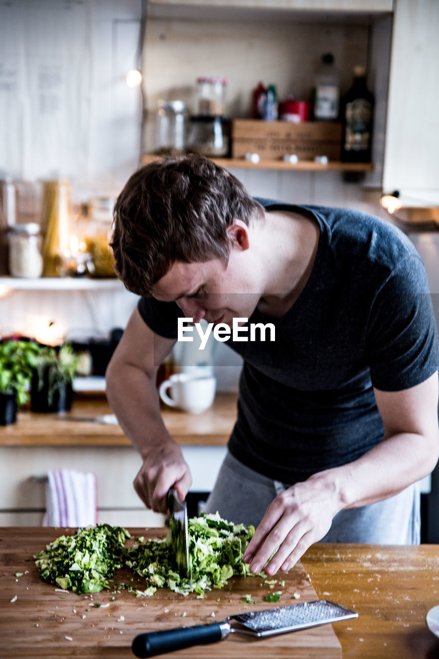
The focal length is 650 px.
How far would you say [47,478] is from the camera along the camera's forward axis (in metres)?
1.84

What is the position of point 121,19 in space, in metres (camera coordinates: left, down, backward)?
(0.33, -1.03, -2.17)

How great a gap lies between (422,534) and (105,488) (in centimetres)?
96

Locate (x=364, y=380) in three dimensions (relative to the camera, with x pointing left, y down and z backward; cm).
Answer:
(-27, 9, -121)

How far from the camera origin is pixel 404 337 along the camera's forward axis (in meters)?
1.02

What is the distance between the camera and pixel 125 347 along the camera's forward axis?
134 centimetres

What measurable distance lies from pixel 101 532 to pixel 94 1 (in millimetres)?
1824

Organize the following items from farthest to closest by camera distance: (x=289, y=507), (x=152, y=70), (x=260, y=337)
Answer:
(x=152, y=70)
(x=260, y=337)
(x=289, y=507)

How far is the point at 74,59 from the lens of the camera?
2.19 metres

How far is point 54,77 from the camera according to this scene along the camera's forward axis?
2.20 metres

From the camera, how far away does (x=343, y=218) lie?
1.12m

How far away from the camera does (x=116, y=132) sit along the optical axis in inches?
88.0

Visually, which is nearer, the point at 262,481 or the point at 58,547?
the point at 58,547

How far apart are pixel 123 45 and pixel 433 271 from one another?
4.14 ft

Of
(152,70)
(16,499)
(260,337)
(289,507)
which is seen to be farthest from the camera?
(152,70)

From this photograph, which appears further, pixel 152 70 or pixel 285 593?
pixel 152 70

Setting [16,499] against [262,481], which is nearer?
[262,481]

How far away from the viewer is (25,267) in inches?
84.0

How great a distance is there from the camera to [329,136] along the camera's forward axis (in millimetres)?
2143

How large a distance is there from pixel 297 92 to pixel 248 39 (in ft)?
0.79

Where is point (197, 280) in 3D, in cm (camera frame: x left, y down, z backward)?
(3, -7, -96)

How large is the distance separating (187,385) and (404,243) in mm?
1099

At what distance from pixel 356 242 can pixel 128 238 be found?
1.27 ft
